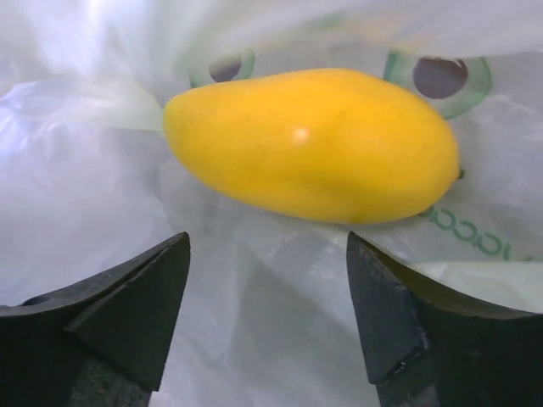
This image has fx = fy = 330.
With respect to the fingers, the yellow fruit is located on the right.
